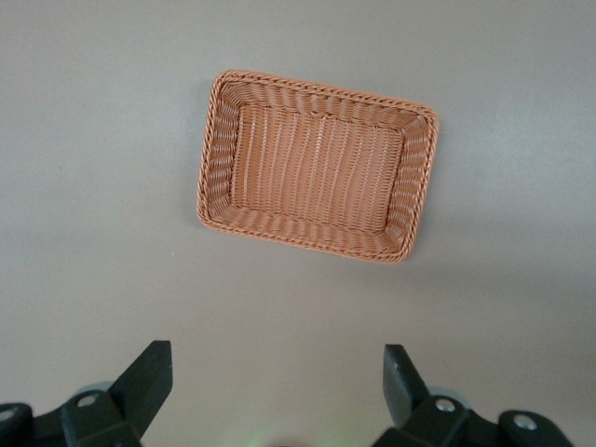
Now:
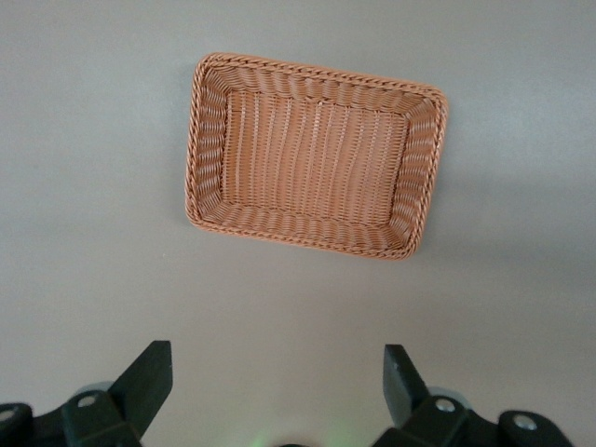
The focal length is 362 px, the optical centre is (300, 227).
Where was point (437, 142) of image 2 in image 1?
[429, 155]
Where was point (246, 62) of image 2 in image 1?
[258, 79]
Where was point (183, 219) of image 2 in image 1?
[194, 219]
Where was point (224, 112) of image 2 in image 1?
[236, 123]
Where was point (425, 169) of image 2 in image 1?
[417, 179]
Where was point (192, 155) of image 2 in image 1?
[205, 160]
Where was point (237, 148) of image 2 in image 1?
[246, 156]
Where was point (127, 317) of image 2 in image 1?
[134, 312]
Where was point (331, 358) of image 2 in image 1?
[327, 359]
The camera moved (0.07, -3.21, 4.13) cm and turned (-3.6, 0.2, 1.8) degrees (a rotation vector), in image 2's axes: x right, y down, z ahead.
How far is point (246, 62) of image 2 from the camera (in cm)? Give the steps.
Match in image 1: (258, 79)
Lens distortion: small
Without the rotation = (258, 79) rotated by (3.6, -0.2, -1.8) degrees = (250, 53)
Shift in y = 53 - 62 = -9 px, too small to triangulate
Estimated depth ~ 47.3 cm
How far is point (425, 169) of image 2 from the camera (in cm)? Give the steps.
Match in image 1: (417, 179)
Lens distortion: small
Without the rotation = (417, 179) rotated by (3.6, -0.2, -1.8) degrees = (415, 152)
Shift in y = 152 - 169 = -17 px
Pixels from centre = 152 - 227 = -75 px
Depth = (focal length * move down - pixels from centre * move ahead) / shift = (362 * (-3.21) - (-75) * 4.13) / (-17) = (-1162.02 - (-309.75)) / (-17) = -852.27 / (-17) = 50.1 cm
